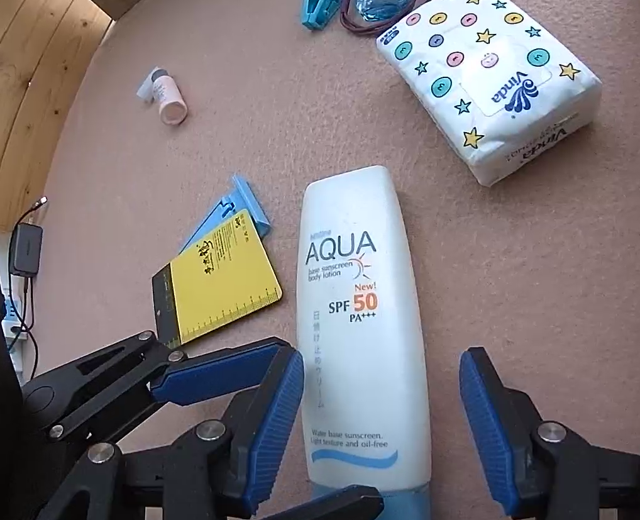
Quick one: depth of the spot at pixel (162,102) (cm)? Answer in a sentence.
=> Along the camera's viewing axis, the spot at pixel (162,102) is 22.9 cm out.
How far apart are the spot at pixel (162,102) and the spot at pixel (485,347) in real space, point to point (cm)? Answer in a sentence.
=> The spot at pixel (162,102) and the spot at pixel (485,347) are 23.6 cm apart.
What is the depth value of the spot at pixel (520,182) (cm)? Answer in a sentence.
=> In camera coordinates, the spot at pixel (520,182) has a depth of 11.4 cm.
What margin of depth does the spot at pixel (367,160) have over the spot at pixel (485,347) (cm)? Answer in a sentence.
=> The front-to-back separation from the spot at pixel (485,347) back to the spot at pixel (367,160) is 3.7 cm.
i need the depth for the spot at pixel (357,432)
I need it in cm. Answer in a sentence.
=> The depth at the spot at pixel (357,432) is 10.4 cm.
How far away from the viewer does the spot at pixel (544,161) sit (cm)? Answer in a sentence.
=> From the lens, the spot at pixel (544,161) is about 11.0 cm away.
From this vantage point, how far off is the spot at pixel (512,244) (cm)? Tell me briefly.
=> The depth of the spot at pixel (512,244) is 11.3 cm.
